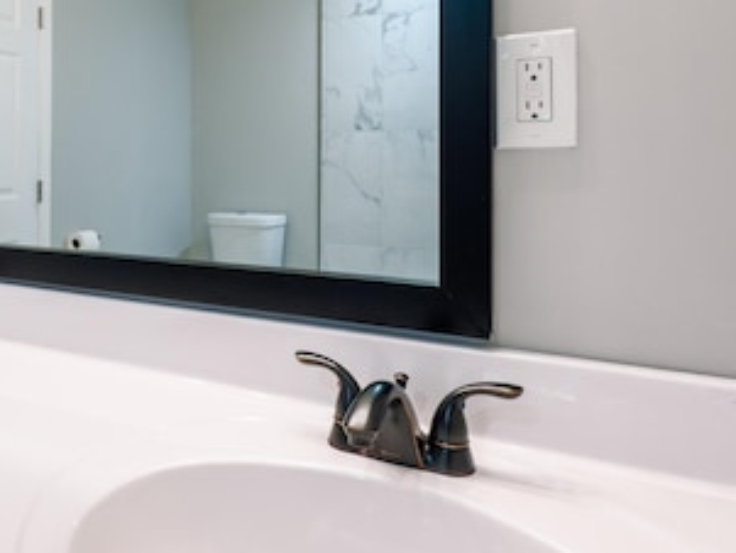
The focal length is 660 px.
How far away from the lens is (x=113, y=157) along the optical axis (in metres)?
0.94

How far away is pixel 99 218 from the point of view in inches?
36.6

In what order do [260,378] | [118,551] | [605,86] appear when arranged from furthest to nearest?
[260,378] → [605,86] → [118,551]

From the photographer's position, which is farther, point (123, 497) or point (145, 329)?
point (145, 329)

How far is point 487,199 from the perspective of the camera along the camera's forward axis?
2.42 feet

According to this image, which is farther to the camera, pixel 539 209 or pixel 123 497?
pixel 539 209

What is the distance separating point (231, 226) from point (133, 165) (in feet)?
0.65

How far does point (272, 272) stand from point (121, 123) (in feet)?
1.17

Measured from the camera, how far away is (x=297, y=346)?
818 millimetres

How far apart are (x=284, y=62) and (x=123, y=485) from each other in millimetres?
536

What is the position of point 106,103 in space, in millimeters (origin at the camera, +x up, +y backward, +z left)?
(265, -944, 405)

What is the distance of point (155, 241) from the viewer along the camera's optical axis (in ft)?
2.93

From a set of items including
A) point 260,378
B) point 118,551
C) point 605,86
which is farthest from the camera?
point 260,378

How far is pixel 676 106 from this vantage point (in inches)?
27.3

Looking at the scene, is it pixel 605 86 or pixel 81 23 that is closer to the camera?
pixel 605 86

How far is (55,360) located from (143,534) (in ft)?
1.29

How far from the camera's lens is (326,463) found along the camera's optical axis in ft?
2.25

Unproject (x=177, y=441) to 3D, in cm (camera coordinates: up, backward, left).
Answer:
(-17, -70, 20)

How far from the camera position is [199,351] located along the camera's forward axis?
2.81 feet

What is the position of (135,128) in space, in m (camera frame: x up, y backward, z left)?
(0.22, -0.93, 0.35)

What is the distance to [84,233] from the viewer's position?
0.94 metres

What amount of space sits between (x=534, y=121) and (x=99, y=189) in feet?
2.01

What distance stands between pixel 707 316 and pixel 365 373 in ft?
1.07
